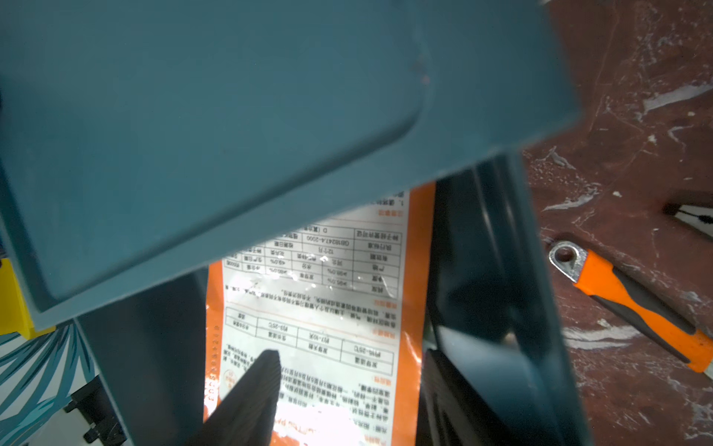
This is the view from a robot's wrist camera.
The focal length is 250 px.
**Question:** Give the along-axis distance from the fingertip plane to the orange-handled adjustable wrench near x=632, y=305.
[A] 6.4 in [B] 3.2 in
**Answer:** [B]

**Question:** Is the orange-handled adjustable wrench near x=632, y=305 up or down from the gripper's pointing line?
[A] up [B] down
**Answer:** [B]

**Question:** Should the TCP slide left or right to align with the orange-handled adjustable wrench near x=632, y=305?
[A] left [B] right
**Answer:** [B]

